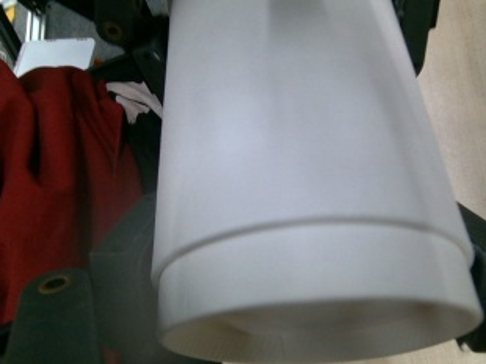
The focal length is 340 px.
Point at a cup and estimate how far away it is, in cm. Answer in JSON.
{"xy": [308, 181], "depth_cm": 5.5}
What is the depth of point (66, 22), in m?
1.208
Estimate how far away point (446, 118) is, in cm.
16.6
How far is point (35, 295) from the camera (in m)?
0.061
